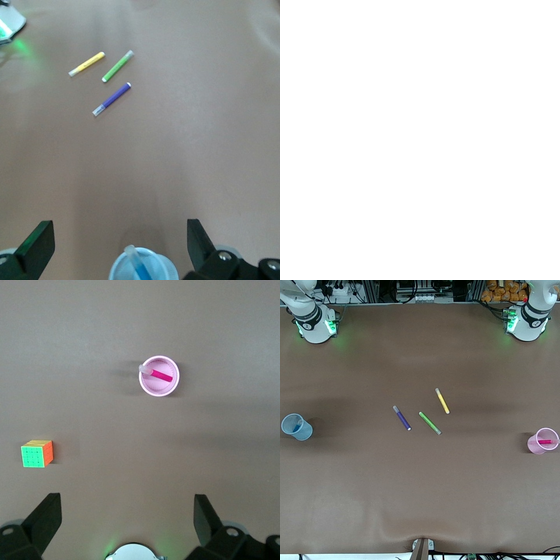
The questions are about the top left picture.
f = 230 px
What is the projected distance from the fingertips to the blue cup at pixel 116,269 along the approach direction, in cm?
Roughly 15.9cm.
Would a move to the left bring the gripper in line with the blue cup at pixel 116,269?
Yes.
